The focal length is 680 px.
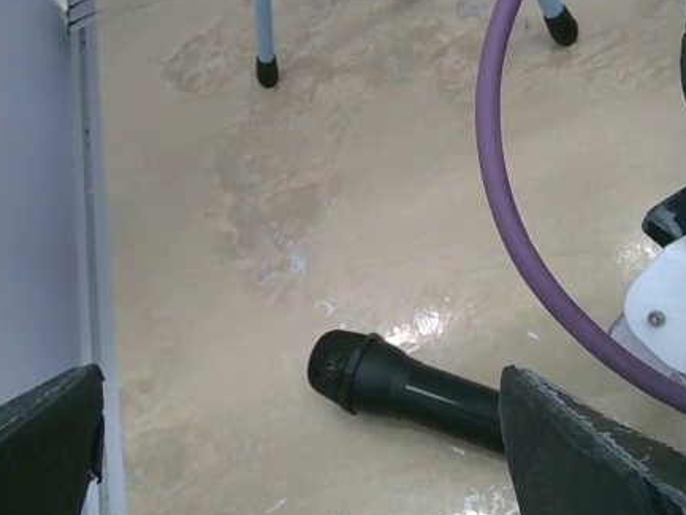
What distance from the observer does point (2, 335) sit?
1.590ft

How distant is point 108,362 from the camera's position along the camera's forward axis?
1.672 ft

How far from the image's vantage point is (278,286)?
490 millimetres

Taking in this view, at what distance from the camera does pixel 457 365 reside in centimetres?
42.0

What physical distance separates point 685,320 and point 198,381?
0.332m

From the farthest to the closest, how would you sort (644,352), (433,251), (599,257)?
(433,251) → (599,257) → (644,352)

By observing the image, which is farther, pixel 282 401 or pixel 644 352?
pixel 282 401

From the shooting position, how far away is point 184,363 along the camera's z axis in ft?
1.597

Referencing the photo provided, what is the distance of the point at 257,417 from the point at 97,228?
0.241m

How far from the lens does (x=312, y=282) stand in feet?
1.580

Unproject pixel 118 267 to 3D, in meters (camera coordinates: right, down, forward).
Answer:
(-0.183, 0.008, 0.550)

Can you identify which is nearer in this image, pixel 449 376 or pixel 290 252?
pixel 449 376

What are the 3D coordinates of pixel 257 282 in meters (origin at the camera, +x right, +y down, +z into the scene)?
(-0.063, 0.019, 0.497)

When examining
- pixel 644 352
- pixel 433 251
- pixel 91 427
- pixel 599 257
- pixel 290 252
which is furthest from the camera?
pixel 290 252

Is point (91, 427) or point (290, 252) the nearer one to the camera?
point (91, 427)

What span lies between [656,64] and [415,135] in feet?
0.567

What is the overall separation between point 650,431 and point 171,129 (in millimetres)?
447

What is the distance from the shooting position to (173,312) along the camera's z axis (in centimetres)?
50.9

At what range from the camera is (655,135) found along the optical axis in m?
0.447

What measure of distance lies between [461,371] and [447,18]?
11.73 inches

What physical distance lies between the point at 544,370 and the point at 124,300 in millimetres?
319

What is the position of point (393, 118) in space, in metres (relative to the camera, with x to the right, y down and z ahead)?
(0.039, -0.107, 0.525)

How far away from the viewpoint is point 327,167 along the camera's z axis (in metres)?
0.525
